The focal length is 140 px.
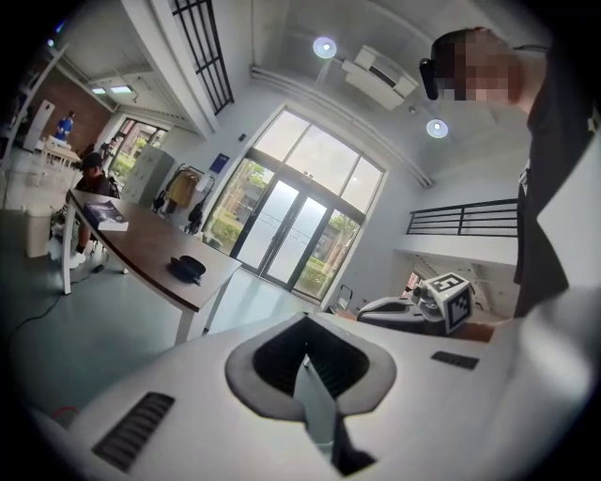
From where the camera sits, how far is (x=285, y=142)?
3.338 metres

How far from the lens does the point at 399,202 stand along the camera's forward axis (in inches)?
142.61

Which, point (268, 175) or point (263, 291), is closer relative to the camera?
point (263, 291)

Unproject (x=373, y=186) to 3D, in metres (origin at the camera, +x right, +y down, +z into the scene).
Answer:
(2.048, -1.634, 3.802)

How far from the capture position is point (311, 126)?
3422mm

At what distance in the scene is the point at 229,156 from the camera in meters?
2.784

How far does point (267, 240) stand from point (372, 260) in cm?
273.9

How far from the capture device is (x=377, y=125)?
2971 millimetres

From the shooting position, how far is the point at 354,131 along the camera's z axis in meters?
3.270

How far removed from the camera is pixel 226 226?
319.6 cm

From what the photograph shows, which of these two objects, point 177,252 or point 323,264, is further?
point 323,264

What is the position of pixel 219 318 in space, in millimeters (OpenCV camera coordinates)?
(-1012, 926, 1425)

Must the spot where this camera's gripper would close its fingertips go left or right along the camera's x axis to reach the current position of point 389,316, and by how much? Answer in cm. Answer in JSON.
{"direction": "right", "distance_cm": 12.8}

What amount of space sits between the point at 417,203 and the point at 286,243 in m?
4.151

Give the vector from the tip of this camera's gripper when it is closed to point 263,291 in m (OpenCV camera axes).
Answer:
(-0.845, 0.983, 2.667)

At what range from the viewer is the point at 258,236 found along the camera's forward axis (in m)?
3.306

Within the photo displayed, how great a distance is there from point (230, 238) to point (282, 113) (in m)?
3.819

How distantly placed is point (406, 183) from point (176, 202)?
19.970 feet

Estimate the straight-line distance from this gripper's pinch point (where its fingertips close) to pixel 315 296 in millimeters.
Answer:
3810

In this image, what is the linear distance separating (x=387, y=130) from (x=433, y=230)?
3.008 meters

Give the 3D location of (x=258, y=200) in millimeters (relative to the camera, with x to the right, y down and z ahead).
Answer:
(-1092, -991, 3260)

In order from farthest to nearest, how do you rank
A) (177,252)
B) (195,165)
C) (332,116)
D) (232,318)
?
(332,116)
(195,165)
(232,318)
(177,252)

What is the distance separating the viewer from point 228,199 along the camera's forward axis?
3164mm

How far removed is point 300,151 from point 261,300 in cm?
365.8

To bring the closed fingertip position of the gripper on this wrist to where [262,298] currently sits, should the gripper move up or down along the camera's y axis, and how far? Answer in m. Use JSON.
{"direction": "down", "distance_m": 1.000}

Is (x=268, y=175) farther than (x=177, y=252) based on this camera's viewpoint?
Yes

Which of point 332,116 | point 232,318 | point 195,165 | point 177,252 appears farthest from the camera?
point 332,116
